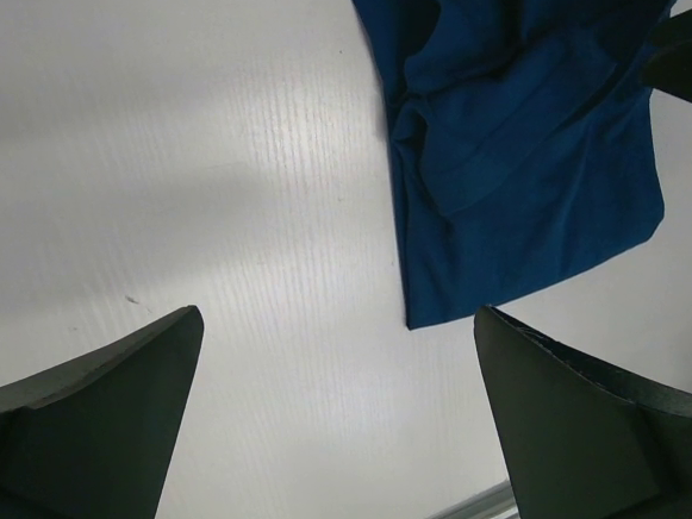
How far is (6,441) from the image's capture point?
6.4 centimetres

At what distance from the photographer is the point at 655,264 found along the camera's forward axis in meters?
0.41

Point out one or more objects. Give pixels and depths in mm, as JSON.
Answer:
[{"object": "navy shirt", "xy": [517, 149], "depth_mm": 301}]

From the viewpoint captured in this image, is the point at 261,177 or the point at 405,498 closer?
the point at 261,177

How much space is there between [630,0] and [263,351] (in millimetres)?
312

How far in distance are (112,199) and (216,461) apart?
7.13 inches

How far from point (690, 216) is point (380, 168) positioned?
1.027ft

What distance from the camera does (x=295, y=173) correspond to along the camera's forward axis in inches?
10.36

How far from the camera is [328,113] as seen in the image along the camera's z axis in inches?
10.20

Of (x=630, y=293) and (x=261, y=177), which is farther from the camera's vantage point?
(x=630, y=293)

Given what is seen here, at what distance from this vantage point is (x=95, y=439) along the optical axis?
3.42 inches

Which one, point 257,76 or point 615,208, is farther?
point 615,208

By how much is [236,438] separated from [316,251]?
136mm

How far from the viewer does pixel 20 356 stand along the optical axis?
9.42 inches

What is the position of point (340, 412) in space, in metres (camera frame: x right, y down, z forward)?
(-0.004, 0.108, 0.330)

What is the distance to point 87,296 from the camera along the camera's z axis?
0.796 ft

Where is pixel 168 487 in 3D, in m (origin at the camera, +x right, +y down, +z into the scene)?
(-0.115, 0.147, 0.297)

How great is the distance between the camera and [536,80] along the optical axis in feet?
0.93
